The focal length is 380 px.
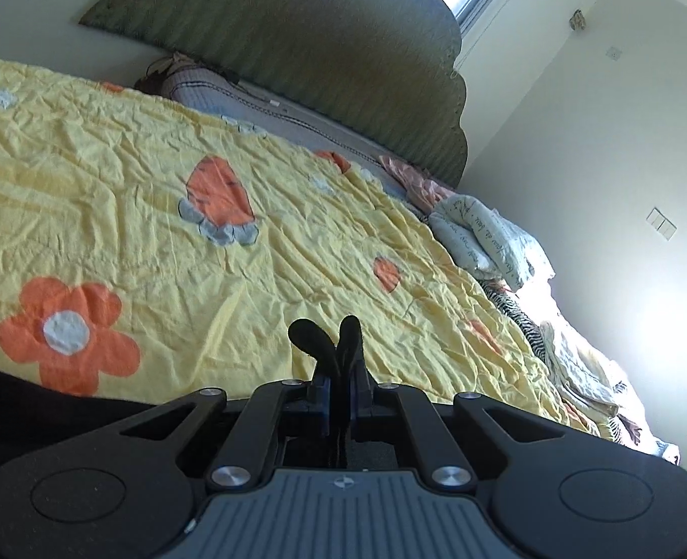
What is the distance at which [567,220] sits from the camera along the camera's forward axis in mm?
1776

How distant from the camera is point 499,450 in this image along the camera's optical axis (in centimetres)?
6.6

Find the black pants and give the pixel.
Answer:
[20, 410]

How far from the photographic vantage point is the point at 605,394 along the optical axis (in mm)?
703

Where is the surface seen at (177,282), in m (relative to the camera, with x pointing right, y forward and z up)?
(-0.136, 0.287, -0.003)

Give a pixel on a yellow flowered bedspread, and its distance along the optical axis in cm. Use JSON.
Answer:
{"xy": [146, 183], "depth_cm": 35.4}

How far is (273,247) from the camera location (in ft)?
1.37

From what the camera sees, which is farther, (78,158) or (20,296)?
(78,158)

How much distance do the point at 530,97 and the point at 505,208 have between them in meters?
0.76

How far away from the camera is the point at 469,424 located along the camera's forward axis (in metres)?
0.08

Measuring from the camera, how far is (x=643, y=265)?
146.0 cm

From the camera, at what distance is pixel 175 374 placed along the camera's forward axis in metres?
0.22

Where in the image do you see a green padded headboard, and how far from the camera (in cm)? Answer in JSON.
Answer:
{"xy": [307, 43], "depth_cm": 123.6}

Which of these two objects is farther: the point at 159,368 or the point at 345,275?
the point at 345,275

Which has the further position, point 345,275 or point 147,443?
point 345,275

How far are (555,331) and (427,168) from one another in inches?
55.99

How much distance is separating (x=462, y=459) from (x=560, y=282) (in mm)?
2064

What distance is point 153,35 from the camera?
3.119 feet

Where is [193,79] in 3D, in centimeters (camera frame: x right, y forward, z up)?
(-42.5, 90.0, 56.8)

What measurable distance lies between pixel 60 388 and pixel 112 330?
0.200 feet

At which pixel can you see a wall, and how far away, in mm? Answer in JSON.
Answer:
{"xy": [598, 152], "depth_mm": 1646}
